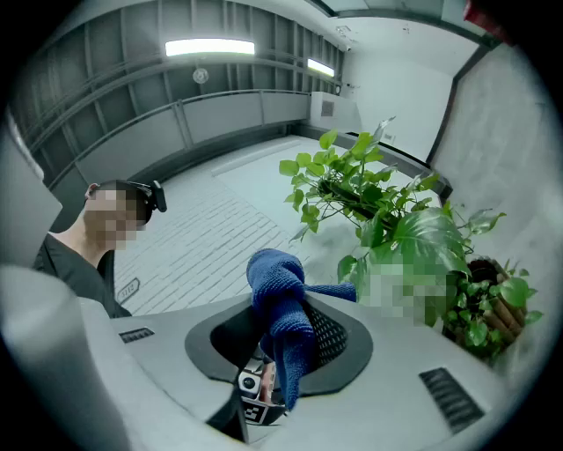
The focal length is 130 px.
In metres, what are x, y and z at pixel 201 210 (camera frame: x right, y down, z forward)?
(-0.777, -0.133, 1.142)

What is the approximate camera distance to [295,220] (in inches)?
40.70

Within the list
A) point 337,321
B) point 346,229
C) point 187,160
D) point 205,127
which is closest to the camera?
point 337,321

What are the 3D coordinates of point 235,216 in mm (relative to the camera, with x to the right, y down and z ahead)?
(-401, -74, 1083)

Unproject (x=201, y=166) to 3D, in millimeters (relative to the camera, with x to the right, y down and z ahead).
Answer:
(-1285, -922, 1823)

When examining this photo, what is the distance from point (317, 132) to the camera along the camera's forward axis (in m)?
2.480

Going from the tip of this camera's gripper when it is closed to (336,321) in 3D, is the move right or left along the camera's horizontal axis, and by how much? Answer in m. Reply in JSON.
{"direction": "right", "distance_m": 0.036}

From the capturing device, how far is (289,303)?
0.080 meters

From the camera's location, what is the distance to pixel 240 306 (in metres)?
0.077

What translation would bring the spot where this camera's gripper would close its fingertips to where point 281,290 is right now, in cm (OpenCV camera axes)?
(0.6, -1.1, -2.5)

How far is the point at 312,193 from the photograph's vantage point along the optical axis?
2.670ft

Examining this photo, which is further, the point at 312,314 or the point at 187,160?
the point at 187,160

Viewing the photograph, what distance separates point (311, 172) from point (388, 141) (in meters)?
4.051

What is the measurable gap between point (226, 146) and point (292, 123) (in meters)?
1.570

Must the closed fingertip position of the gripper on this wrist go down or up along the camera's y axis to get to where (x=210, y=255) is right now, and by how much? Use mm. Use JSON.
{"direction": "down", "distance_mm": 161}

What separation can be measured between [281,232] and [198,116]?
1867 millimetres

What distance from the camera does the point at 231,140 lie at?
7.066ft

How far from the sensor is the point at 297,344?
0.065 metres

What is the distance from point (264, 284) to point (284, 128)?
3489 millimetres

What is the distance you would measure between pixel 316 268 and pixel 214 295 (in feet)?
2.083

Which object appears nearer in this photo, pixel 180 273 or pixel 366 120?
pixel 180 273

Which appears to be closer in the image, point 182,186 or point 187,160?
point 182,186

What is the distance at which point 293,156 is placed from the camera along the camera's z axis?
192.2 centimetres

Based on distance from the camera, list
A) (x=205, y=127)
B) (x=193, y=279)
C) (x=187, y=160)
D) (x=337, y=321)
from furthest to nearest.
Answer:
(x=187, y=160)
(x=205, y=127)
(x=193, y=279)
(x=337, y=321)

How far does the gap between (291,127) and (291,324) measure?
3652 millimetres

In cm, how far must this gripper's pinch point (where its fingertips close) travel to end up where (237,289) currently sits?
72.5

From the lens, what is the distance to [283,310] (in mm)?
76
